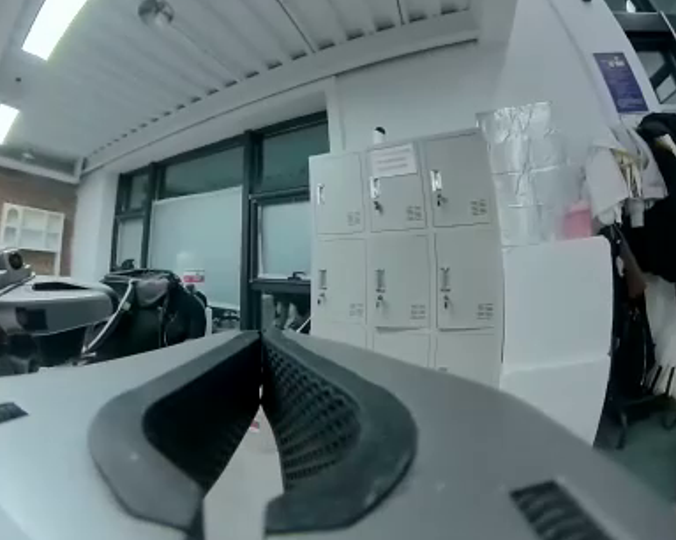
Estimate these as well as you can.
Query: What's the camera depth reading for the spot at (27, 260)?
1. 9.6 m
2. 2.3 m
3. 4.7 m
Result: 2.
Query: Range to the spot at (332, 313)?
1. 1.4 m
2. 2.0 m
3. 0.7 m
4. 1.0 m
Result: 1.
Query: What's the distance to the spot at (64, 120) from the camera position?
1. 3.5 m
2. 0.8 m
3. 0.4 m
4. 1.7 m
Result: 4.
